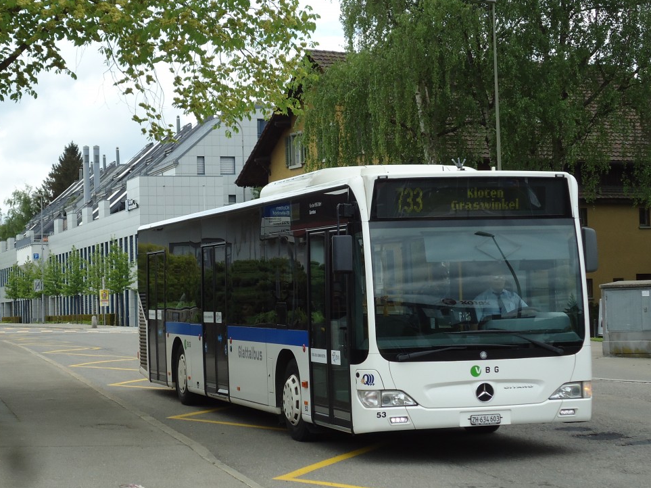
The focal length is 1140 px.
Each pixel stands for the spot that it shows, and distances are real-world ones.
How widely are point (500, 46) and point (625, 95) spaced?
4367mm

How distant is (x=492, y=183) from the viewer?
37.1 feet

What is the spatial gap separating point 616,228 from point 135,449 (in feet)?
135

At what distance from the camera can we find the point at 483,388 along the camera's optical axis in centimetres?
1081

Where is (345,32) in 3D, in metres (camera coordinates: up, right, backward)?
(6.49, 0.60, -35.02)

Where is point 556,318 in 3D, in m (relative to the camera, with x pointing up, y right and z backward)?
(-0.72, 2.23, -11.09)

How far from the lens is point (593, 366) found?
24.5 metres

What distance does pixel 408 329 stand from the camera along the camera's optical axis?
35.1ft

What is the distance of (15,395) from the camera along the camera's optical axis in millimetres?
18727

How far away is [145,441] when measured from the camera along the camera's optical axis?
12355 mm

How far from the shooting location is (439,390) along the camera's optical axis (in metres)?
10.7

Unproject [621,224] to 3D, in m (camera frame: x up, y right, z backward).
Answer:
(0.87, 12.93, -50.13)

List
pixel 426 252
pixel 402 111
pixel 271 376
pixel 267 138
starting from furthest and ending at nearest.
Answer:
pixel 267 138 → pixel 402 111 → pixel 271 376 → pixel 426 252

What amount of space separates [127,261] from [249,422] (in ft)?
208

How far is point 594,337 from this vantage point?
40.5m

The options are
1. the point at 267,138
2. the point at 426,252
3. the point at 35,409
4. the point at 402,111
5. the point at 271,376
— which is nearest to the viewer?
the point at 426,252

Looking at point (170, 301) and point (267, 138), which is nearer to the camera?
point (170, 301)

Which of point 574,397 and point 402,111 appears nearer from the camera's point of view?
point 574,397

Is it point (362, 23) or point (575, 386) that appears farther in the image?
point (362, 23)

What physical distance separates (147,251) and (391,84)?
15.4m

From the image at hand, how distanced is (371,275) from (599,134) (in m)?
24.9

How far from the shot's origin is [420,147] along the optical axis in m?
33.7

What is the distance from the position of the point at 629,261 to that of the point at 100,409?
3816 centimetres
